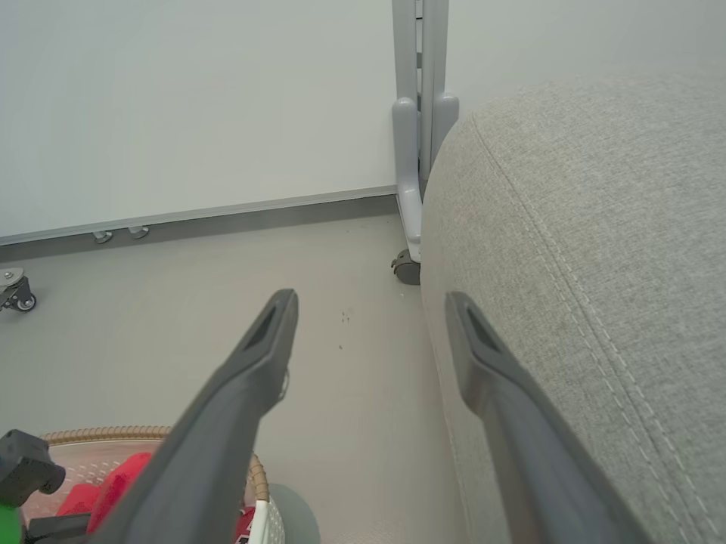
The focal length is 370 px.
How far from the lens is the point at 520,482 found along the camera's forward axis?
6.3 cm

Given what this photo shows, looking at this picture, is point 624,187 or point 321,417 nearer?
point 624,187

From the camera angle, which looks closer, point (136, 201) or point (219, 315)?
point (219, 315)

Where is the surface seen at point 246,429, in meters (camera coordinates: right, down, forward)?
(-0.024, 0.032, 0.075)

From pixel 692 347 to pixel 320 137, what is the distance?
596mm

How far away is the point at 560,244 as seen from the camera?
0.20m

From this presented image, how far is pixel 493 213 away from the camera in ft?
0.81

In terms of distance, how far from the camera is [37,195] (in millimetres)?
676

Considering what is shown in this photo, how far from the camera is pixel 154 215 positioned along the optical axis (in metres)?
0.73

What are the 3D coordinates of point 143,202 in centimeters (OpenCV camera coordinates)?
(-42.4, -13.5, 70.2)

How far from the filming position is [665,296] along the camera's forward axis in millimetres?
153

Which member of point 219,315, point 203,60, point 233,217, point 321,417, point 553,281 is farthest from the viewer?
point 233,217

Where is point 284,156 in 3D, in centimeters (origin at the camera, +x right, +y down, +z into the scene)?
(-13.9, -20.7, 65.5)

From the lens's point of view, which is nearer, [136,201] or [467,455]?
[467,455]

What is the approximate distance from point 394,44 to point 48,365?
0.75 m

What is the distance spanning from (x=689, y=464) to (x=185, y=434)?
0.15 meters

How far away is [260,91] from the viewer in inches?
22.71

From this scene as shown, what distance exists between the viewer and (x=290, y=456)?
1.477ft

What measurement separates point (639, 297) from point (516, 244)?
0.236 feet

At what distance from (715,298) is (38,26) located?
78.1cm

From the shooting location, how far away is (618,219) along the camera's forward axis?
18.5cm

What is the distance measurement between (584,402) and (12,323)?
0.91m

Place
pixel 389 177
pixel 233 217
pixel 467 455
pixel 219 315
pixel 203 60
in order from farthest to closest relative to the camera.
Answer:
pixel 233 217 > pixel 389 177 > pixel 219 315 > pixel 203 60 > pixel 467 455
